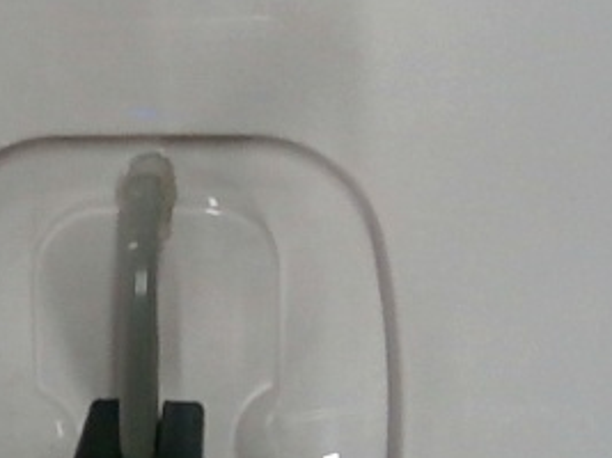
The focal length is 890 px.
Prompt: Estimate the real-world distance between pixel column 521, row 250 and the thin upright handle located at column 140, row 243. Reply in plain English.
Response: Looks like 75 mm.

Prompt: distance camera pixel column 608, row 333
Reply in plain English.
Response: Looks like 188 mm.

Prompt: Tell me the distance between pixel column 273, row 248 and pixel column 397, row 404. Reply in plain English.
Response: ~40 mm

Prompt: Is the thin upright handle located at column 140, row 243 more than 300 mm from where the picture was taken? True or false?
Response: False.

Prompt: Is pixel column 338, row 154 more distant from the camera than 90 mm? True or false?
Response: True.

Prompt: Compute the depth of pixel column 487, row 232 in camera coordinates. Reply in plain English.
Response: I'd estimate 181 mm.

